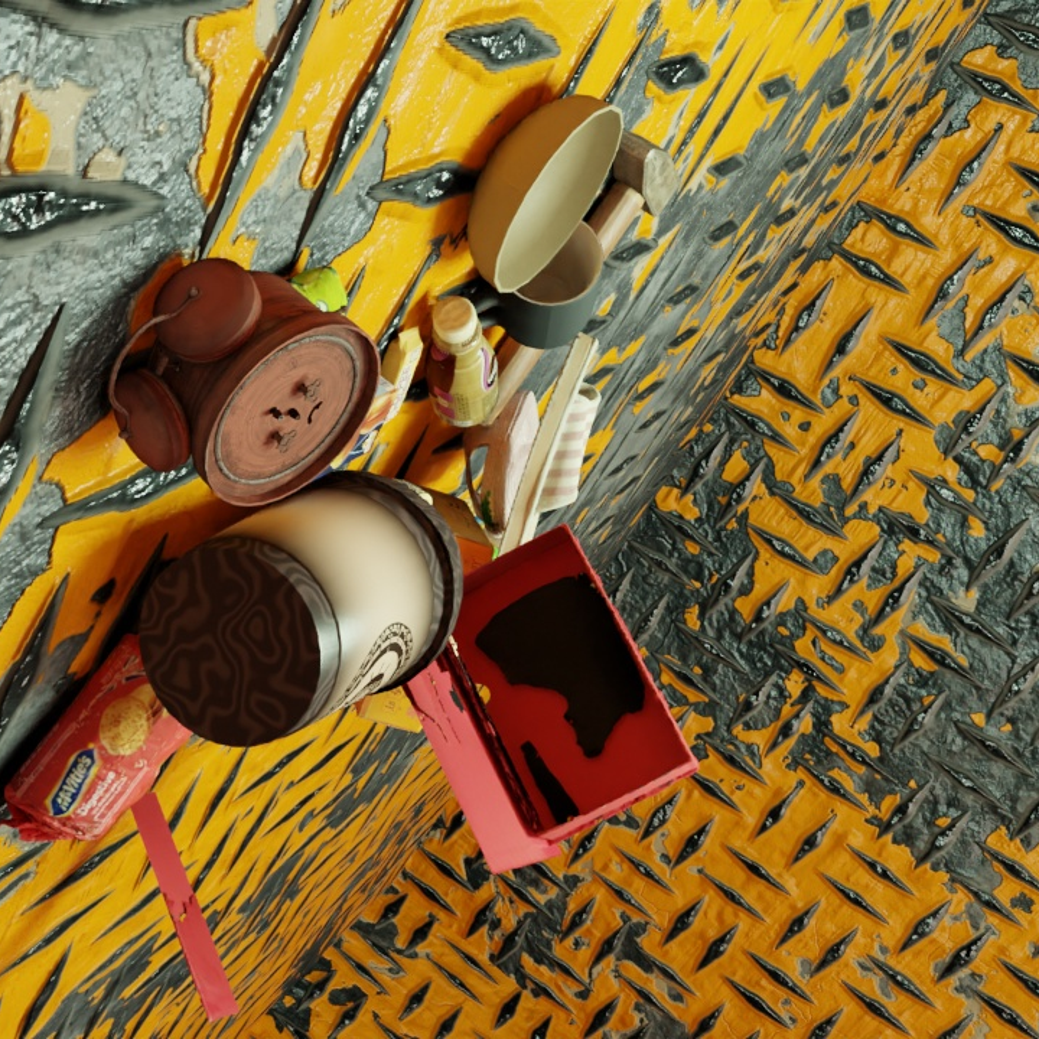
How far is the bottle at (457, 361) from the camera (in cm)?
106.8
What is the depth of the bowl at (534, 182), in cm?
96.2
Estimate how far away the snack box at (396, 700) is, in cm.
125.5
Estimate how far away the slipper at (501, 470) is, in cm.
131.8
